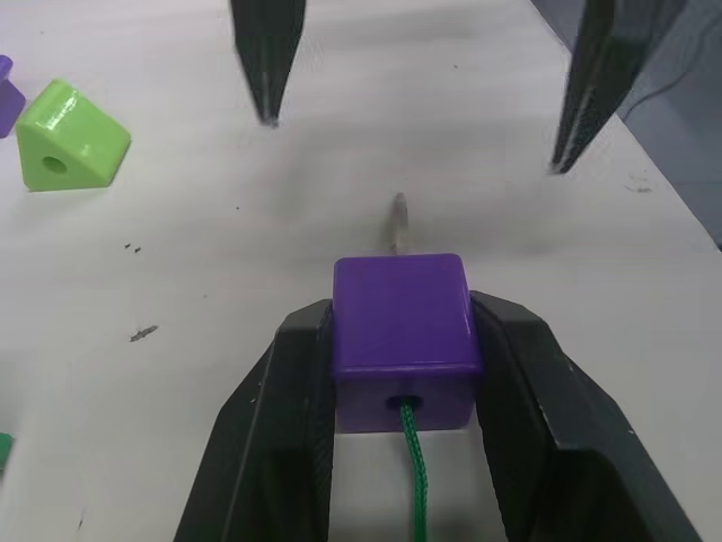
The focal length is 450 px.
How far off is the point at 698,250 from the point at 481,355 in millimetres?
89

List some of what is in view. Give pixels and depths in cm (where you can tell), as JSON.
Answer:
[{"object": "thin green lace", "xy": [420, 483]}, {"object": "small purple cube", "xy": [403, 340], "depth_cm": 8.4}]

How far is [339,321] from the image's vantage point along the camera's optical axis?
3.46 inches

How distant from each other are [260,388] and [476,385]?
0.040 meters

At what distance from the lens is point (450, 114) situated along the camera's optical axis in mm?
175

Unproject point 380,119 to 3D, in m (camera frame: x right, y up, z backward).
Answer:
(0.008, 0.060, -0.177)

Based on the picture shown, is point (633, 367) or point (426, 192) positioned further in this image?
point (426, 192)

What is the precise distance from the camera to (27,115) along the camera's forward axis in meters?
0.148

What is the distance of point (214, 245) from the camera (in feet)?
0.466

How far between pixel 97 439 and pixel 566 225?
14.2 cm

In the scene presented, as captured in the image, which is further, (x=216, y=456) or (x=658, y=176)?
(x=658, y=176)

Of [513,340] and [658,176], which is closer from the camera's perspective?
[513,340]

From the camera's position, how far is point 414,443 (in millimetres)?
89

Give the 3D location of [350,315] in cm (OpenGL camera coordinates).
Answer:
(-0.2, -0.9, -8.8)

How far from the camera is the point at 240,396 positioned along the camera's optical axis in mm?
70

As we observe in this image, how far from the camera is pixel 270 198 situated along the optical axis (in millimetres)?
153

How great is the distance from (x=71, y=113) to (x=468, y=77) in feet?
0.515

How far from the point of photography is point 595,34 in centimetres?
8.5
